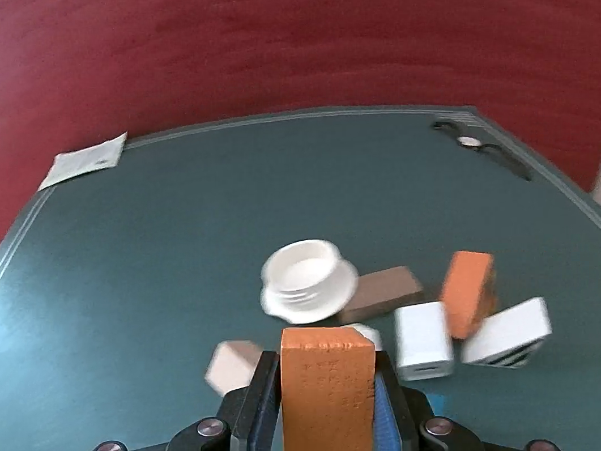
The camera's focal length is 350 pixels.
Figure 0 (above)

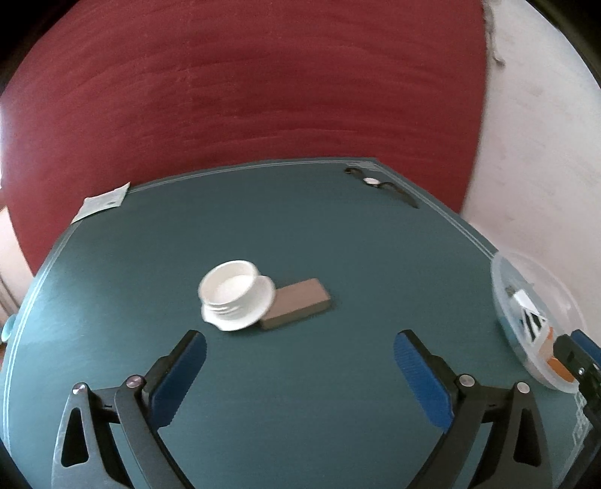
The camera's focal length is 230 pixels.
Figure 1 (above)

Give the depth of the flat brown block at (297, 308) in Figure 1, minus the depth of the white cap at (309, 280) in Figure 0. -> -1.9 inches.
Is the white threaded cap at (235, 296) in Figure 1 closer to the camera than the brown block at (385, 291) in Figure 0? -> Yes.
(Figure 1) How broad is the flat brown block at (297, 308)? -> 1.2 inches.
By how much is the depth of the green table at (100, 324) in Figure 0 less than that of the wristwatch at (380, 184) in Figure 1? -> 7.0 inches.
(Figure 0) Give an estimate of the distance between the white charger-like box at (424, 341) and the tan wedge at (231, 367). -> 4.4 inches.
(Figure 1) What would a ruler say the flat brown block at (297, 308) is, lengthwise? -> 2.1 inches.
